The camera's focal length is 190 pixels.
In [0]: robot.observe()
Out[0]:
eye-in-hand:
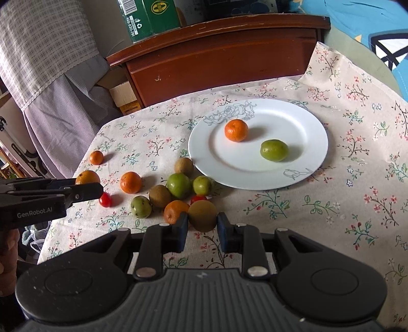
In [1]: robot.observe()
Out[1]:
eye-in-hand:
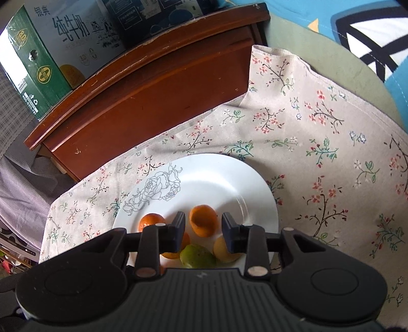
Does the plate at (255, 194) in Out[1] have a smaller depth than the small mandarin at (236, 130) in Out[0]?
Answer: Yes
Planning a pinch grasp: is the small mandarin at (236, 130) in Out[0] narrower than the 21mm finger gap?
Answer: No
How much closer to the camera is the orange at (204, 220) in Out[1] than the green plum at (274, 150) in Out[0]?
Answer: 36mm
